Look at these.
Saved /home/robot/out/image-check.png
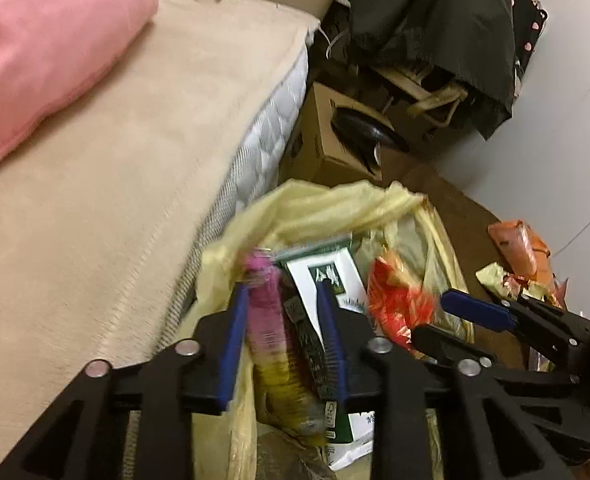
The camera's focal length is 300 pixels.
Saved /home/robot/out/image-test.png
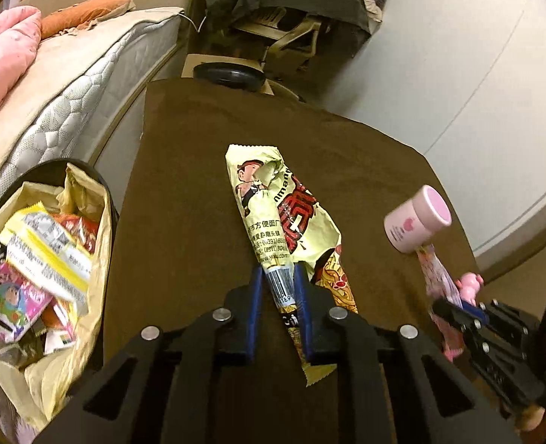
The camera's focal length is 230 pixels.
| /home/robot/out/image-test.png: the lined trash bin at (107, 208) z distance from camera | 143 millimeters. |
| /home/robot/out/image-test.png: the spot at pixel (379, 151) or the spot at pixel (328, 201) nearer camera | The spot at pixel (328, 201). |
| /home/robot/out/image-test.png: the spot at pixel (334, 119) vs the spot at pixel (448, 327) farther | The spot at pixel (334, 119). |
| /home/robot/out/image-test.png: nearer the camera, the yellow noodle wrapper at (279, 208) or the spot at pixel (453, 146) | The yellow noodle wrapper at (279, 208). |
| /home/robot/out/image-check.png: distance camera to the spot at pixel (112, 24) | 171 millimeters. |
